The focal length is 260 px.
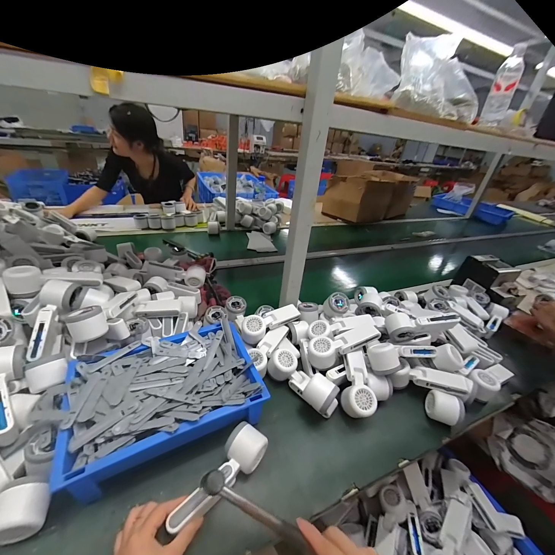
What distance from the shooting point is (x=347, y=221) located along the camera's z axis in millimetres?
1586

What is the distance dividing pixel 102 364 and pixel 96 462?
0.544ft

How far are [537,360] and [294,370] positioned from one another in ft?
2.49

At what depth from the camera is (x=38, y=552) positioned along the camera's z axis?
327 millimetres

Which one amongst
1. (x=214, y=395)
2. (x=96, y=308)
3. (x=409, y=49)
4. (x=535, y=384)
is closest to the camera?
(x=214, y=395)

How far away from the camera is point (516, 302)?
3.155 ft

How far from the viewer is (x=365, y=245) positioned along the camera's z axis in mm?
1745

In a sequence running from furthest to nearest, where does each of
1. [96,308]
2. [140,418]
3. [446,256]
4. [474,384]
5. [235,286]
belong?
1. [446,256]
2. [235,286]
3. [474,384]
4. [96,308]
5. [140,418]

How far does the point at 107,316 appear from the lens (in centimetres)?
52.5

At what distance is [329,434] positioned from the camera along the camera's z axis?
48.2cm

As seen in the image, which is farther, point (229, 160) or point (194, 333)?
point (229, 160)

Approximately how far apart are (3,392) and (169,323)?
27.8cm

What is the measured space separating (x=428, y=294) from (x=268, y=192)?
1.35 m

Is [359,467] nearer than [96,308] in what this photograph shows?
Yes

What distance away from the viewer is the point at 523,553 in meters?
0.66

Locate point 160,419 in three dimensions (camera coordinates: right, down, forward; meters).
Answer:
(-0.181, 0.220, 0.396)

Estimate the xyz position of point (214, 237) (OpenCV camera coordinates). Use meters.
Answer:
(-0.302, -0.189, 1.218)

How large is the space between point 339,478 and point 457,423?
0.910ft

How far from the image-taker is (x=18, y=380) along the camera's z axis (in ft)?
1.46

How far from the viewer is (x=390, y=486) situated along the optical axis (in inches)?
25.08

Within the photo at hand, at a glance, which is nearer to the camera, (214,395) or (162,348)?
(214,395)

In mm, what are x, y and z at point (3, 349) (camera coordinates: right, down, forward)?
(-485, 128, 452)

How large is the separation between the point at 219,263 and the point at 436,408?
0.77 meters
